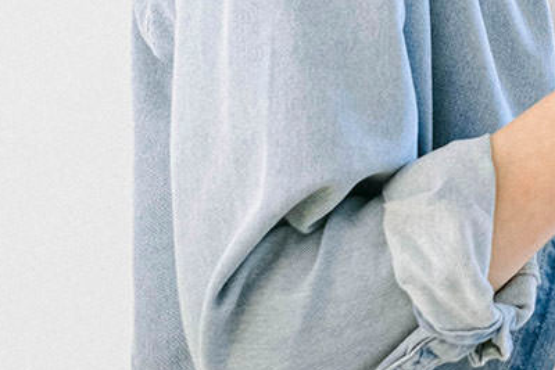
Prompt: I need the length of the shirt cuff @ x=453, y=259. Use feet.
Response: The longest side of the shirt cuff @ x=453, y=259 is approximately 0.4 feet.

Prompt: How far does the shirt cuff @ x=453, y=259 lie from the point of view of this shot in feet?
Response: From the viewpoint of this photo, the shirt cuff @ x=453, y=259 is 4.6 feet away.

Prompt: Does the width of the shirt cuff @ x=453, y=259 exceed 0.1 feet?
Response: Yes

